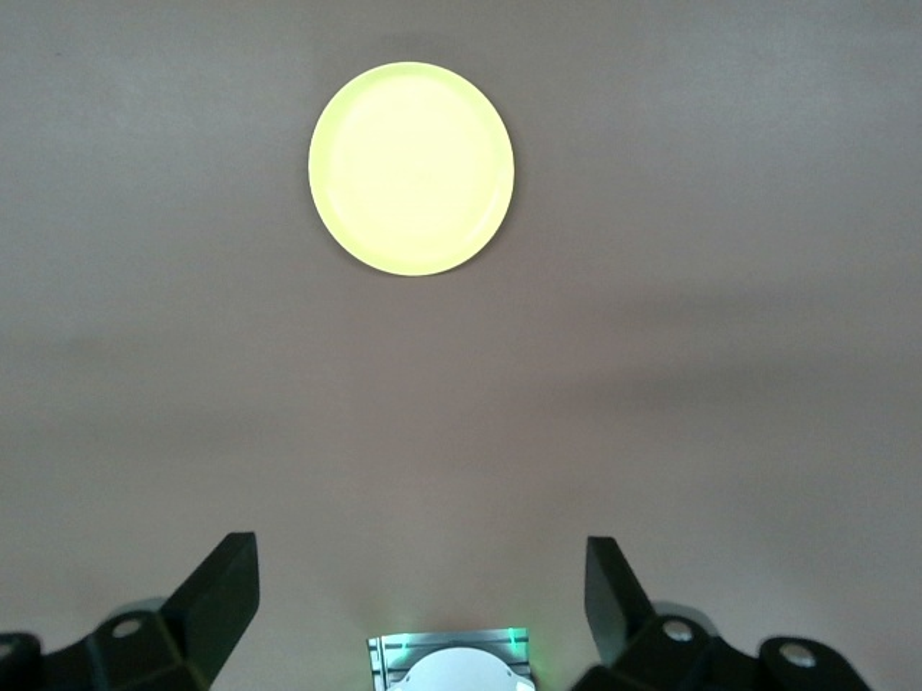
Prompt: Quick check: fingertips to the yellow plate seen at x=411, y=169, along the approach axis, how far? Measure in cm. Answer in a sentence.
Response: Along the tool axis, the yellow plate seen at x=411, y=169 sits beyond the tool tip by 37.4 centimetres.

Prompt: How far up or down in the gripper frame must the TCP shift to be aligned with the yellow plate seen at x=411, y=169? Measure in cm. Answer in a sentence.
Response: The up/down move of the end effector in its own frame that lines it up with the yellow plate seen at x=411, y=169 is 18.3 centimetres up.

Prompt: Please say if the yellow plate seen at x=411, y=169 is on the left or right of the tool. Answer in a sentence.
Response: Horizontally, the yellow plate seen at x=411, y=169 is offset from the gripper to the left.

